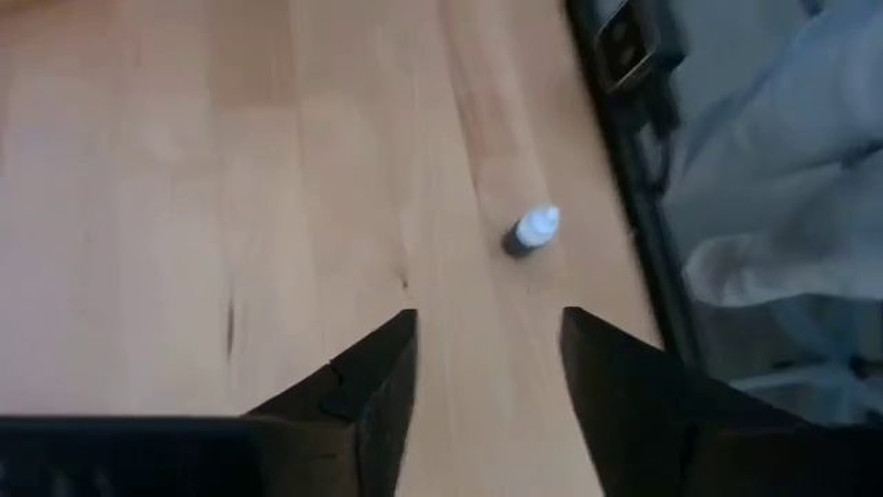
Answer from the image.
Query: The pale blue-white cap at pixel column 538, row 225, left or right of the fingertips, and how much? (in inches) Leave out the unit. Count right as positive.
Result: +1.4
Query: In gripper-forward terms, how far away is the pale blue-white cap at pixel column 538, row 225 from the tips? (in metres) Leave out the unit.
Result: 0.114
